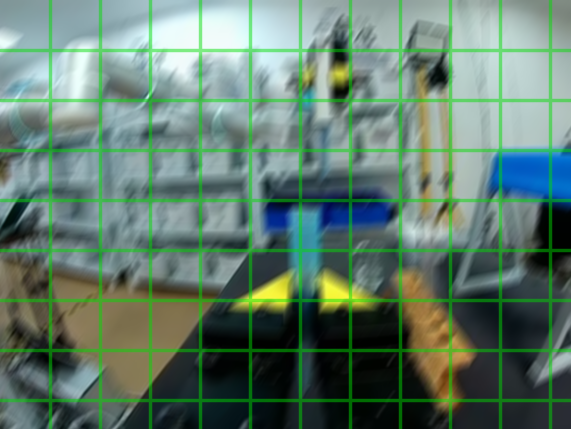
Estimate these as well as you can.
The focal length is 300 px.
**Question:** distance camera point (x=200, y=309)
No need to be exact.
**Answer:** By my estimate, point (x=200, y=309) is 7 feet from the camera.

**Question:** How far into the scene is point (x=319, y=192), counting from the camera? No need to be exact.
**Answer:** From where the picture was taken, point (x=319, y=192) is about 8 feet away.

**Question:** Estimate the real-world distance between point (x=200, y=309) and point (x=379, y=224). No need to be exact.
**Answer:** Measured in 3D, the distance from point (x=200, y=309) to point (x=379, y=224) is 5 feet.

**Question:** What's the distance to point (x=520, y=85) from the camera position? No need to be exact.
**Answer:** The estimated depth of point (x=520, y=85) from the camera is 7 feet.

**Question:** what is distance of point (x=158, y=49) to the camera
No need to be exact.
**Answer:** The z-distance from the camera to point (x=158, y=49) is 8 feet.

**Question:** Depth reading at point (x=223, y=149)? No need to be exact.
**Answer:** The range from the camera to point (x=223, y=149) is 7 feet.

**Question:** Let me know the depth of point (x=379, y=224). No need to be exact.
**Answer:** The distance between the camera and point (x=379, y=224) comes out to 6 feet.

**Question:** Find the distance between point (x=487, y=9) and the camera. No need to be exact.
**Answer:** Along the camera's viewing axis, point (x=487, y=9) is 7 feet out.

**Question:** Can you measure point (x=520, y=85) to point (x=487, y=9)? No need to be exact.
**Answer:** The distance separating point (x=520, y=85) and point (x=487, y=9) is roughly 3 feet.

